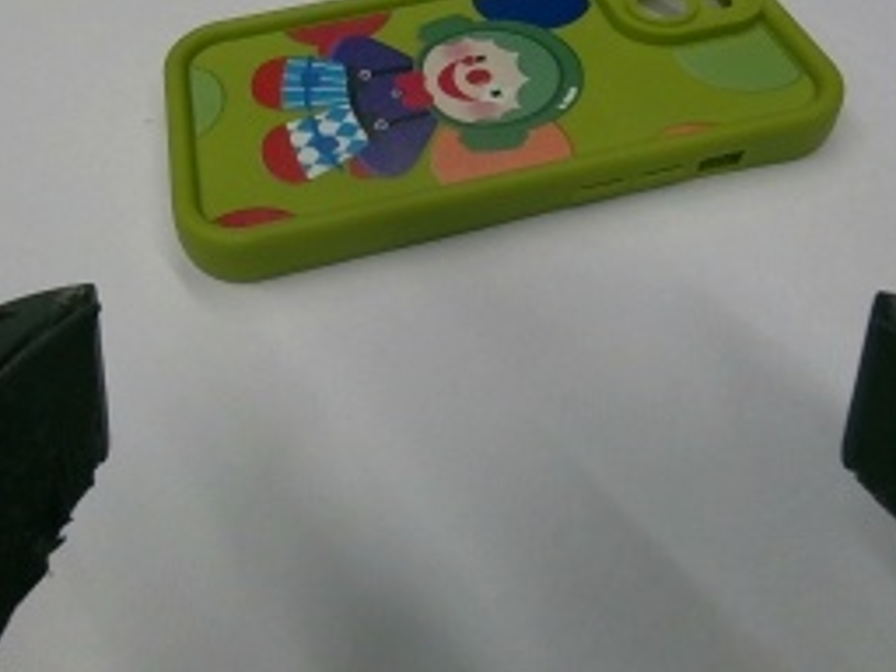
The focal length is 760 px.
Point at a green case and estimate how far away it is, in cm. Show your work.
Pixel: (400, 117)
Edges: (172, 164), (807, 37)
Size in pixels = sqrt((807 - 172)**2 + (164 - 37)**2) = 648 px
Real size ~ 14.9 cm
Depth = focal length * real size / size in pixels = 760 * 14.9 / 648 = 17.5 cm
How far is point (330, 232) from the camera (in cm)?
15.5
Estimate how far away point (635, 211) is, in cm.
16.6
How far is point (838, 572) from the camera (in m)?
0.120
